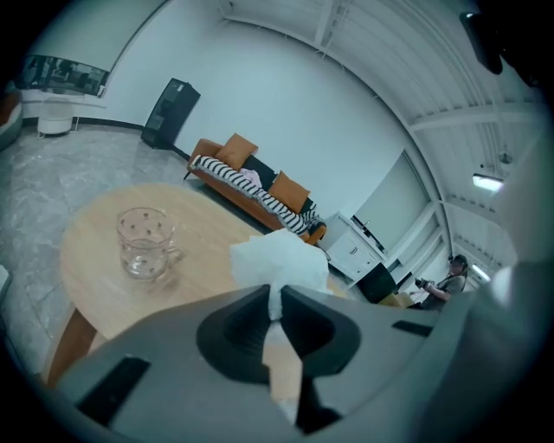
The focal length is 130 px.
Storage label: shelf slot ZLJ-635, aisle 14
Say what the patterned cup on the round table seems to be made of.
Clear glass or plastic
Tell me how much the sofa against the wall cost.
Can't tell from the photo
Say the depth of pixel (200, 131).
About 5.3 ft from the camera.
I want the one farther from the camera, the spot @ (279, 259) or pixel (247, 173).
My answer is pixel (247, 173).
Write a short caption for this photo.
Gripper over a round table in a living area
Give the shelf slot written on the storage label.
ZLJ-635
